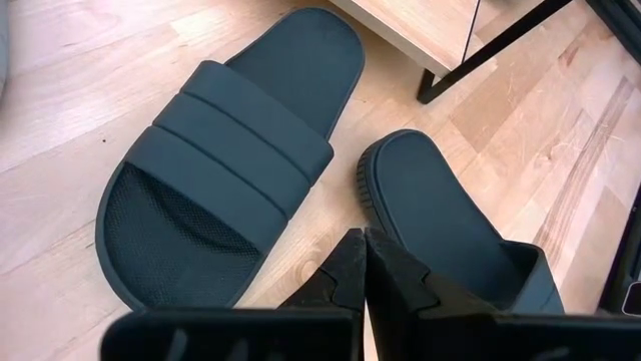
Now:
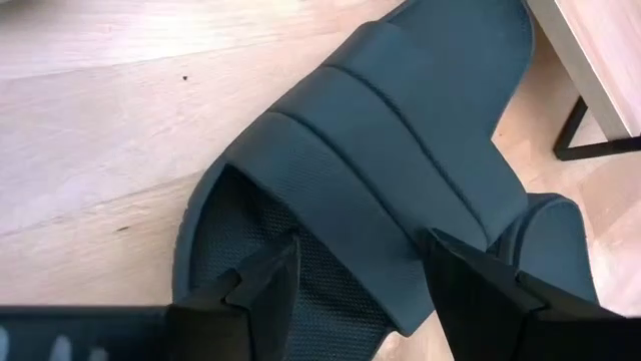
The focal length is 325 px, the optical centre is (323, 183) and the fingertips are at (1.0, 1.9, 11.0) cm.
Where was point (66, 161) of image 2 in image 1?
[39, 215]
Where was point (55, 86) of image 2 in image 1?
[19, 173]
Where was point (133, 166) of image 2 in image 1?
[84, 206]
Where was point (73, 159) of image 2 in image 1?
[43, 213]
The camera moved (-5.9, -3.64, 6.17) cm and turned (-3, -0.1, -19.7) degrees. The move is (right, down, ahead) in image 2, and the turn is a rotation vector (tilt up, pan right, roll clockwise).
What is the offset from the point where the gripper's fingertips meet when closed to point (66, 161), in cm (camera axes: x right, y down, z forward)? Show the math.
Same point in image 1: (39, 215)
Lens distortion: small
Corrected for the turn = (39, 215) rotated by (3, 0.1, 19.7) degrees = (48, 101)
Shift in y = 101 - 161 = -60 px
Pixels from centre = 101 - 183 = -82 px
Depth = (focal length * move down - pixels from centre * move ahead) / shift = (325 * (-3.64) - (-82) * 6.17) / (-60) = (-1183 - (-505.94)) / (-60) = -677.06 / (-60) = 11.3 cm
Right of the camera ≈ -9.1 cm
Down from the camera ≈ -0.7 cm
From the fingertips = (right, down, depth) - fingertips = (-9.1, -0.7, 11.3) - (1.0, 1.9, 11.0) = (-10.1, -2.6, 0.3) cm
Between the fingers? no
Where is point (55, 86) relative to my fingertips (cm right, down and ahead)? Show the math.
Same point in image 1: (19, 173)
Lens distortion: small
Corrected for the turn = (19, 173) rotated by (3, 0.1, 19.7) degrees = (41, 53)
Shift in y = 53 - 86 = -33 px
Pixels from centre = 53 - 183 = -130 px
Depth = (focal length * move down - pixels from centre * move ahead) / shift = (325 * (-3.64) - (-130) * 6.17) / (-33) = (-1183 - (-802.1)) / (-33) = -380.9 / (-33) = 11.5 cm
Right of the camera = (x - centre x) * depth / focal length = (55 - 323) * 11.5 / 325 = -9.5 cm
Down from the camera = (y - centre y) * depth / focal length = (86 - 183) * 11.5 / 325 = -3.4 cm
From the fingertips = (right, down, depth) - fingertips = (-9.5, -3.4, 11.5) - (1.0, 1.9, 11.0) = (-10.5, -5.3, 0.5) cm
Between the fingers? no
